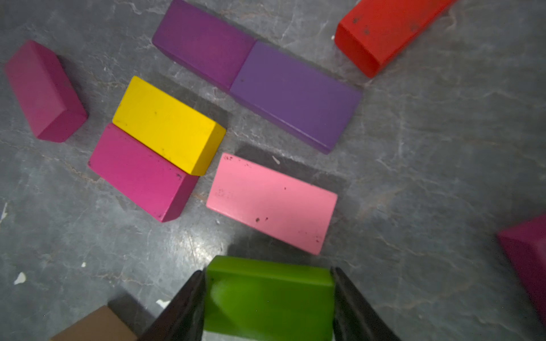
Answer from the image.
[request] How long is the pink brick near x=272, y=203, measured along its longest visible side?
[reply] Looks like 60 millimeters.
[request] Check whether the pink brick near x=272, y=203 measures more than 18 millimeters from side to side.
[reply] yes
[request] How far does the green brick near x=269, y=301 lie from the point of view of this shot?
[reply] Close to 86 millimeters.
